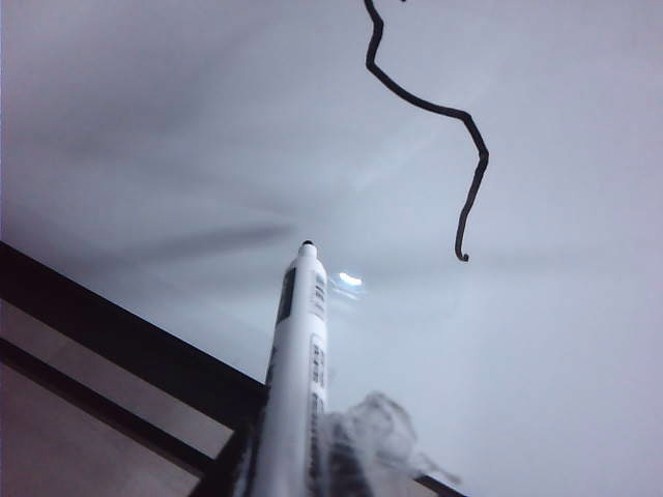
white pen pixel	(x=301, y=353)
